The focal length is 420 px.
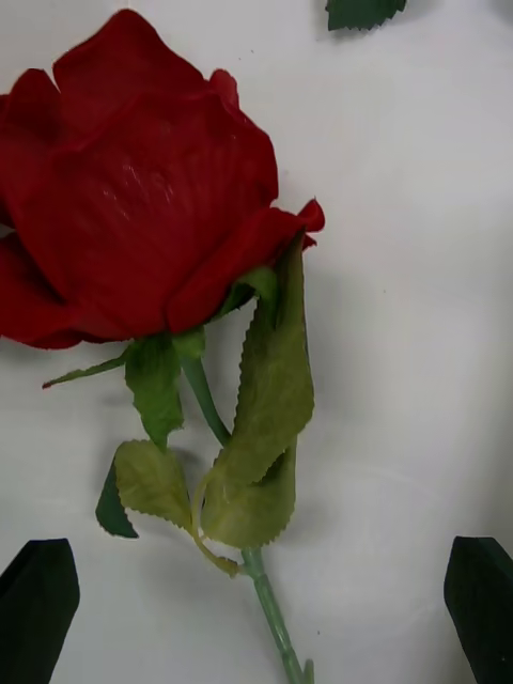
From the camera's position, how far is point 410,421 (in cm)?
14.2

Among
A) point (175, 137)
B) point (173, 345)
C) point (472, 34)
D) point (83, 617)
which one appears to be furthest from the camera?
point (83, 617)

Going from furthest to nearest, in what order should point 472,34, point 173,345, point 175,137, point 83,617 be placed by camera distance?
point 83,617 > point 472,34 > point 173,345 > point 175,137

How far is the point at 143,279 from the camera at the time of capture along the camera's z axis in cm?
9.0

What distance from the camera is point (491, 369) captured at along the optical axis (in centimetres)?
13.9

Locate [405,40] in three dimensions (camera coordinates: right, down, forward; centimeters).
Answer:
(4.9, -9.6, 13.1)

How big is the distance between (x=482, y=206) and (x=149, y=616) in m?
0.182

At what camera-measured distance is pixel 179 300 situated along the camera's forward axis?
0.093 m

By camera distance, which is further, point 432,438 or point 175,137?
point 432,438

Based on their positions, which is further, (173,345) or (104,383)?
(104,383)

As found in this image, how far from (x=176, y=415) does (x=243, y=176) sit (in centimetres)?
5.6

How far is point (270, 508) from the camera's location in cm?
11.4

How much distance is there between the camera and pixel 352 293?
139 mm

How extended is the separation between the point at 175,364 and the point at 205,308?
0.016 metres

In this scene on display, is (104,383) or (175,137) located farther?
(104,383)

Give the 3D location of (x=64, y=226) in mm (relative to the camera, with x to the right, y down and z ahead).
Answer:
(-37, -23, 83)

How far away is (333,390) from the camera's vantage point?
0.465ft

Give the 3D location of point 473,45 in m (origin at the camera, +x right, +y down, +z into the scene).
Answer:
(0.070, -0.094, 0.131)

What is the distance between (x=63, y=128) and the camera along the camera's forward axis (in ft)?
0.268

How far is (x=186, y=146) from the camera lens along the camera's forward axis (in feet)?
0.274

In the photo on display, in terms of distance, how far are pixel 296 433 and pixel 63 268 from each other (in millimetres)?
62

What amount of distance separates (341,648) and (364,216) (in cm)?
15.2

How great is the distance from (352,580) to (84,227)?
0.142 meters
